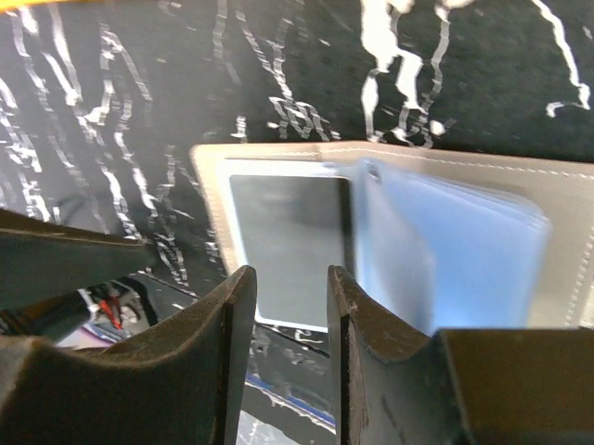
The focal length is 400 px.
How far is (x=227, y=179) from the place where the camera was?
0.181m

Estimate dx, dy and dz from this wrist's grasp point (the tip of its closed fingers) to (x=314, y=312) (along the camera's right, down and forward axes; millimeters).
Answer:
(12, 27, 57)

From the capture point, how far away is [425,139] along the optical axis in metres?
0.143

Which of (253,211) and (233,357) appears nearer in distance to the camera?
(233,357)

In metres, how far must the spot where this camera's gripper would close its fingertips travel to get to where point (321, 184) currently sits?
0.040

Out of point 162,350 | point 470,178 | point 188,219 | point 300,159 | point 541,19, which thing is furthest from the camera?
point 188,219

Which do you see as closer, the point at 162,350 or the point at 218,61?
the point at 162,350

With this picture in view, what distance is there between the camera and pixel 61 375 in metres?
0.040

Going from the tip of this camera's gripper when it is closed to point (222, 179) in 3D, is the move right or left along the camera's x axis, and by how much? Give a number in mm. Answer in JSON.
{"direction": "left", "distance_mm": 31}

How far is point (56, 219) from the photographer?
0.368m

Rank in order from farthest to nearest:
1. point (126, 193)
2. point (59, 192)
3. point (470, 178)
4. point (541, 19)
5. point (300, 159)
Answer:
point (59, 192)
point (126, 193)
point (300, 159)
point (470, 178)
point (541, 19)

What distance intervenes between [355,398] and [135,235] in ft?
0.858

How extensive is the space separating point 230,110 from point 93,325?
0.366 m

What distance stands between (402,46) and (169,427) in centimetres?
12.7

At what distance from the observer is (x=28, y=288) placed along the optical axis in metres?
0.179

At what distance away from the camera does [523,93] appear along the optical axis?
11.9 cm

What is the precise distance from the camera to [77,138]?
0.908 feet

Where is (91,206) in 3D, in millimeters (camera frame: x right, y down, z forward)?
(-159, -13, 316)

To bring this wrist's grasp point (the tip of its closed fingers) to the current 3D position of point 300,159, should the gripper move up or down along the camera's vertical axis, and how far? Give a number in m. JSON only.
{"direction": "up", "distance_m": 0.045}

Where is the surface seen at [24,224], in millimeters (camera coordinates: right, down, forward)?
(-108, 1, 162)

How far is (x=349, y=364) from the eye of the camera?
0.283 feet

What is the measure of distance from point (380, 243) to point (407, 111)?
5.3 cm

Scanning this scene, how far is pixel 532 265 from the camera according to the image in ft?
0.438

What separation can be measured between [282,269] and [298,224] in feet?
0.095

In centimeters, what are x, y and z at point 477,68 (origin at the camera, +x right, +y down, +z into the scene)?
(5.6, -4.8, 12.3)

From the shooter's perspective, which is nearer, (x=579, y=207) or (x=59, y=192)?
(x=579, y=207)

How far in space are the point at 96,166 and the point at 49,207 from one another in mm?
118
